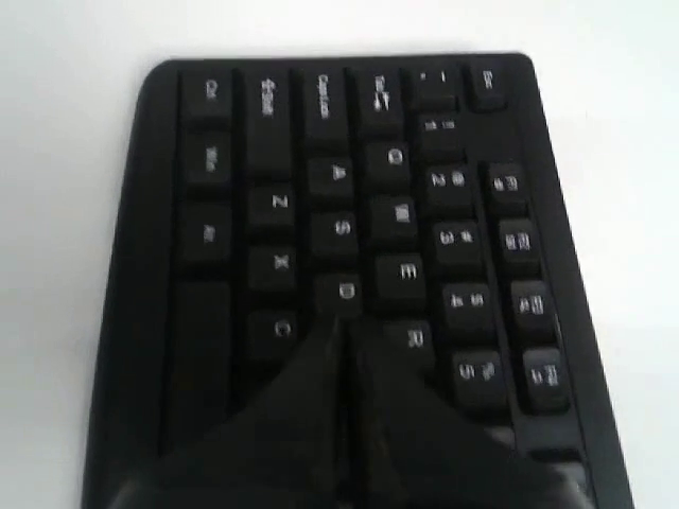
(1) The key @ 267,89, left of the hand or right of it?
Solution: Should be left.
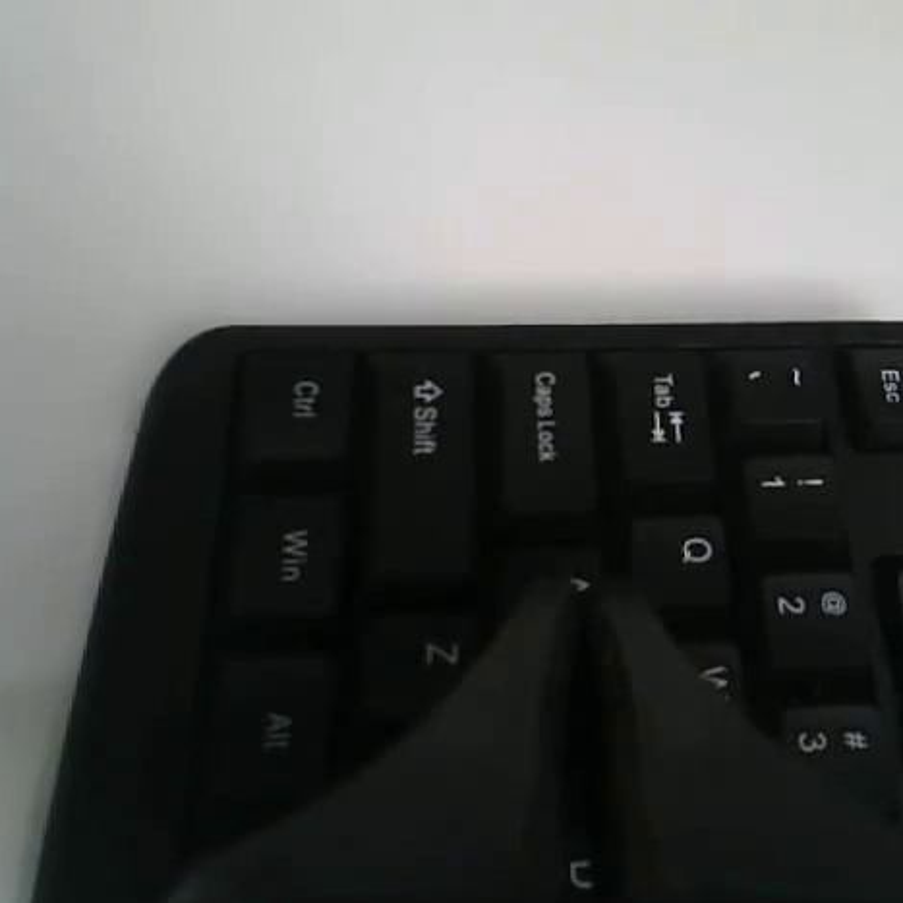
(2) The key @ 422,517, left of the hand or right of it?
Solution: Should be left.
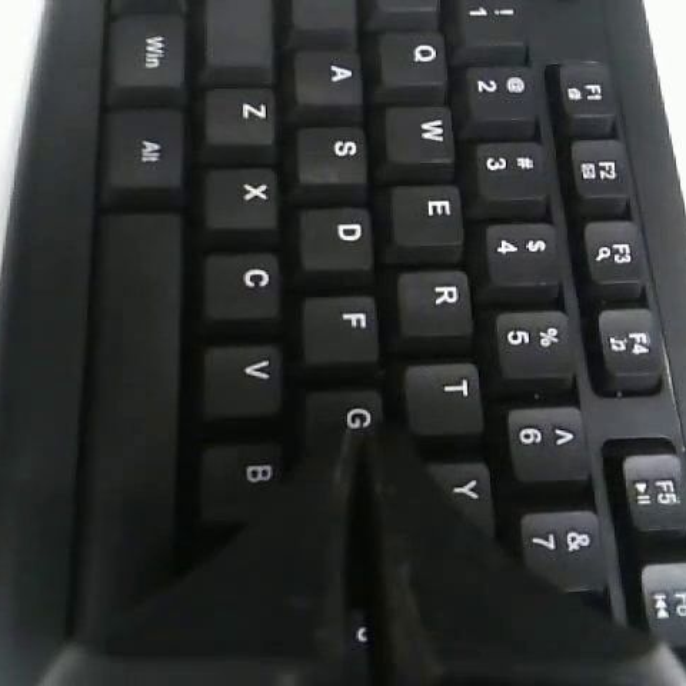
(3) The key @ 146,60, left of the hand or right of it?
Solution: Should be left.
